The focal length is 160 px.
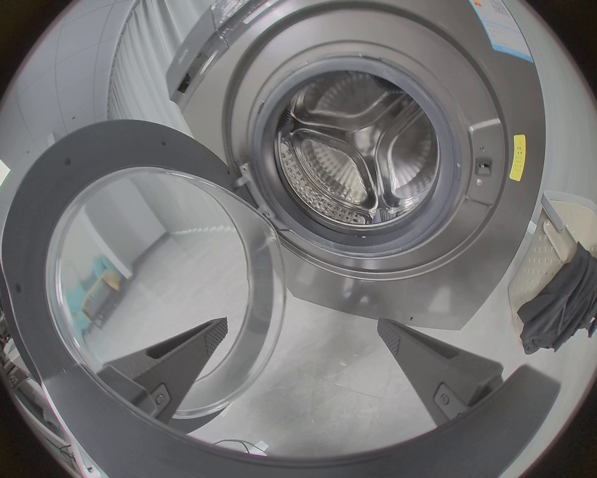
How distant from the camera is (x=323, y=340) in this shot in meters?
0.480

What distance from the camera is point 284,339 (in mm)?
528

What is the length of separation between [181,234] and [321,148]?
2.784 metres

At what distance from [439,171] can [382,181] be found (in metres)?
0.341

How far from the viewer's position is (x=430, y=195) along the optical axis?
7.50 inches

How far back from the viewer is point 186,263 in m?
1.413

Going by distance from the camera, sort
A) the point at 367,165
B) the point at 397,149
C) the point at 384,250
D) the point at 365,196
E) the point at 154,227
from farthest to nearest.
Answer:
the point at 154,227 → the point at 365,196 → the point at 367,165 → the point at 397,149 → the point at 384,250

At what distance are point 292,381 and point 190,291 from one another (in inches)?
38.39

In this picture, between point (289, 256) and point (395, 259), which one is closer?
point (395, 259)

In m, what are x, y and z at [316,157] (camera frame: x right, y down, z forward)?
(0.062, -0.278, 0.514)

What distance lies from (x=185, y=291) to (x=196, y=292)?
0.156m

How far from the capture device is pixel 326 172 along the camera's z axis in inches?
20.73

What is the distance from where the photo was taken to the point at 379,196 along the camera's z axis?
0.504 meters

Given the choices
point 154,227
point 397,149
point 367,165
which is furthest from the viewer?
point 154,227

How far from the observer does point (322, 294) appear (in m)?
0.495

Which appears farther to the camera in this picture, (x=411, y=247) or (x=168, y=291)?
(x=168, y=291)

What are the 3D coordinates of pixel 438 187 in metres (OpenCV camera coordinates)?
(0.184, -0.067, 0.166)

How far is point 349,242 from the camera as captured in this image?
32.2 cm

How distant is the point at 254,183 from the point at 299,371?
548mm

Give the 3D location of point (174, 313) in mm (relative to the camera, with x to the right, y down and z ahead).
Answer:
(-835, 500, 868)

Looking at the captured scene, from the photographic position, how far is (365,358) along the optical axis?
386 mm

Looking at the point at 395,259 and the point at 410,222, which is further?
the point at 395,259

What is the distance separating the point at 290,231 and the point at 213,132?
0.272 metres
